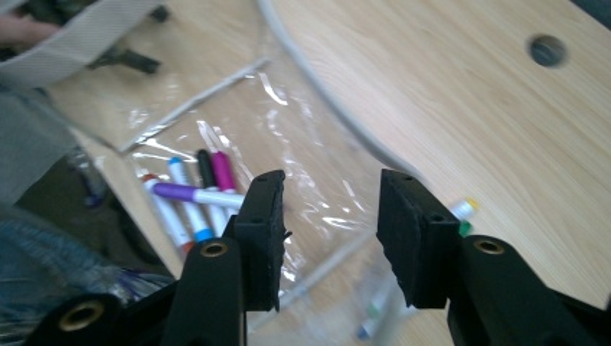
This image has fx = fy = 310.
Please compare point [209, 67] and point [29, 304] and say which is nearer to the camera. point [29, 304]
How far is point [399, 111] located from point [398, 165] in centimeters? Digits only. 6.7
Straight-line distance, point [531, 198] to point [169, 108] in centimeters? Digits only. 42.5
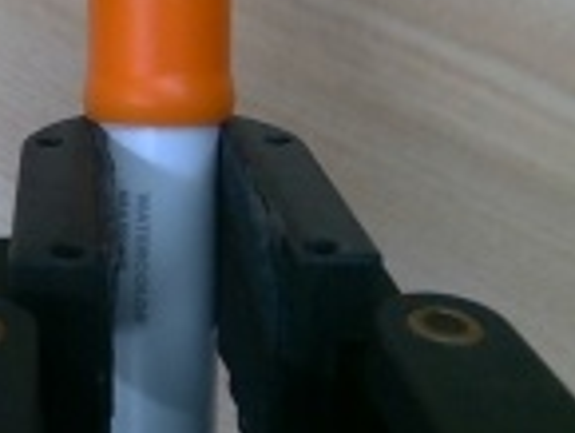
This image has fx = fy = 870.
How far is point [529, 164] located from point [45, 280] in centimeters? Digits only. 10.7
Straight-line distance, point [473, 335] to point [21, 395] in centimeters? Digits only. 3.7
